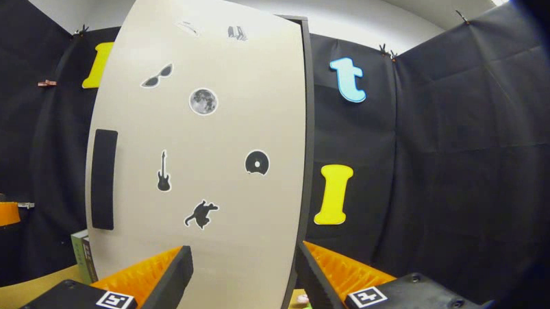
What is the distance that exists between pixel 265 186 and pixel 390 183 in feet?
2.847

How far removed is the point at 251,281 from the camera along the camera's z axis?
335mm

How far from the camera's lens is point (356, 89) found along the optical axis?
38.12 inches

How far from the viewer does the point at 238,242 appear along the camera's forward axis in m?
0.327

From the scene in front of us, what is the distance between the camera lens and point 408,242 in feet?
2.613

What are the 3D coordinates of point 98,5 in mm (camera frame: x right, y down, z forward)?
(-1154, -1192, 799)

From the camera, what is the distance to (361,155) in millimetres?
956

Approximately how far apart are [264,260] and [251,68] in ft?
1.226

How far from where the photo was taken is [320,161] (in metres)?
0.916

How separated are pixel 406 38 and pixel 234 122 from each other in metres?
1.521

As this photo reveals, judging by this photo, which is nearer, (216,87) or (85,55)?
(216,87)

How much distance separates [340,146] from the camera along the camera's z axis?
937 millimetres

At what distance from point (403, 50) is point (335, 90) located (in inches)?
28.23

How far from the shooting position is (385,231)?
94.1cm

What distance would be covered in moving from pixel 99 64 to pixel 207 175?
1043mm

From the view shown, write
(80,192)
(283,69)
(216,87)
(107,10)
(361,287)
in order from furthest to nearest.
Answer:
1. (107,10)
2. (80,192)
3. (283,69)
4. (216,87)
5. (361,287)

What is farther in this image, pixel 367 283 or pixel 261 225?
pixel 261 225

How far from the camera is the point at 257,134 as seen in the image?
34.6 centimetres

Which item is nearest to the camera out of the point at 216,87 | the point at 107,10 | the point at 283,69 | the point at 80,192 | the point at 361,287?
the point at 361,287

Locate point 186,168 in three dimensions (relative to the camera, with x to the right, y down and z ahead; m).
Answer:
(-0.127, 0.024, 0.299)

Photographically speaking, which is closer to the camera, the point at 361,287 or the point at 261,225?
the point at 361,287

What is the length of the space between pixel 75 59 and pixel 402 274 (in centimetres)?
207.2

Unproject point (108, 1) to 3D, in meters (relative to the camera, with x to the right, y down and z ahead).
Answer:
(-1.089, -1.221, 0.828)
